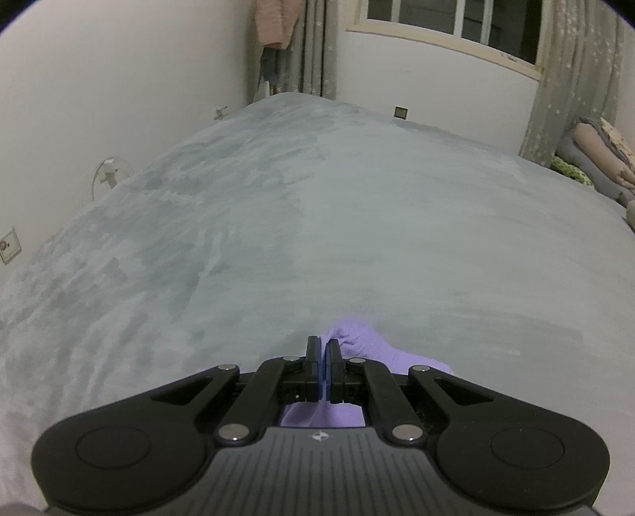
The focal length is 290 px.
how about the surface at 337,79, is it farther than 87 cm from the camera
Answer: yes
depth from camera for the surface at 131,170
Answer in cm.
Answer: 108.2
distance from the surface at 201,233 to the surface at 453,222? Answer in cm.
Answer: 35.5
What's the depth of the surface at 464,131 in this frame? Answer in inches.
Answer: 68.5
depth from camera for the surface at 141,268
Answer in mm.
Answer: 281
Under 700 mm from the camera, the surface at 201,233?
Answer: yes
